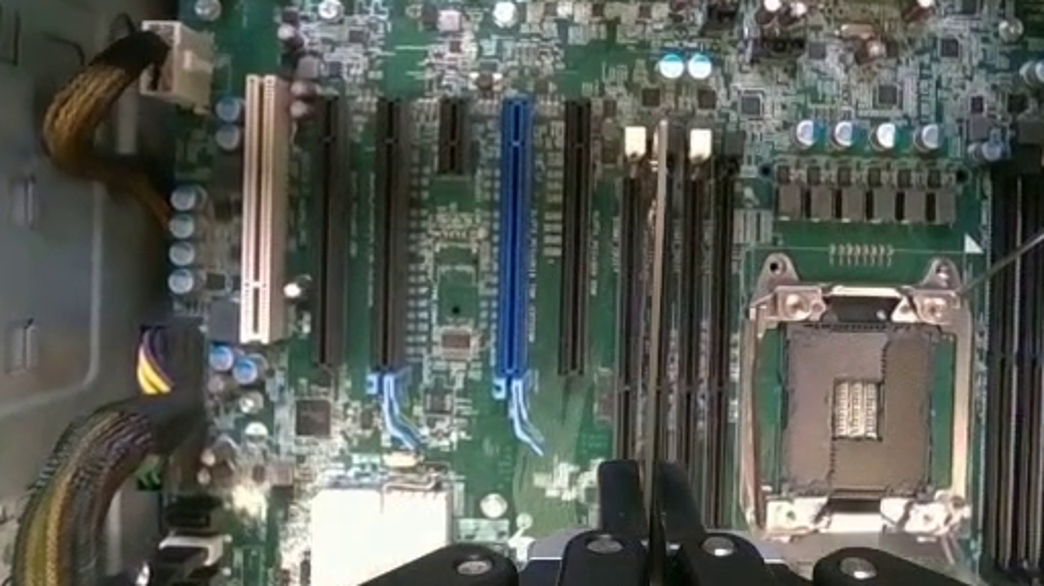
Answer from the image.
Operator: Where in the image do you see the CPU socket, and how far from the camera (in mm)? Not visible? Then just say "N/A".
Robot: (850, 395), 269 millimeters
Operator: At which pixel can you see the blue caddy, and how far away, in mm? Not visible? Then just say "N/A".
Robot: N/A
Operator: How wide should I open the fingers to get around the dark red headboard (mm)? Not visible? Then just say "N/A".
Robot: N/A
